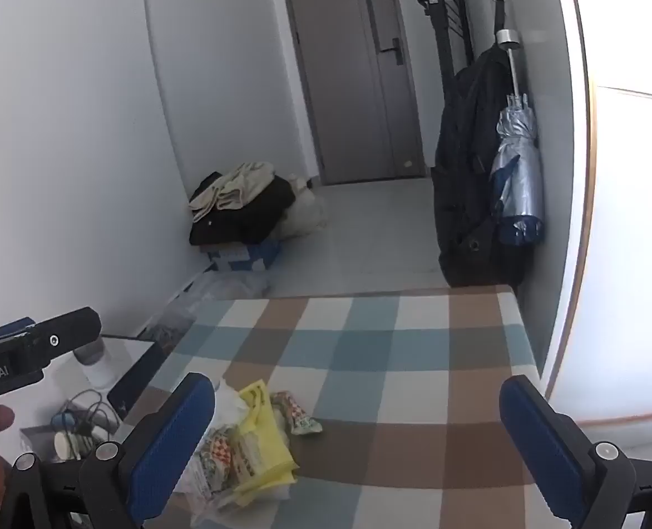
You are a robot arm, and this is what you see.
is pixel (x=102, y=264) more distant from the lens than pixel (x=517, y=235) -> yes
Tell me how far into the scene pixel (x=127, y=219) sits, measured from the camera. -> approx. 45.3 in
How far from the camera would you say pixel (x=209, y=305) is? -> approx. 20.8 in
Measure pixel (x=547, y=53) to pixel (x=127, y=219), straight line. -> approx. 52.7 in
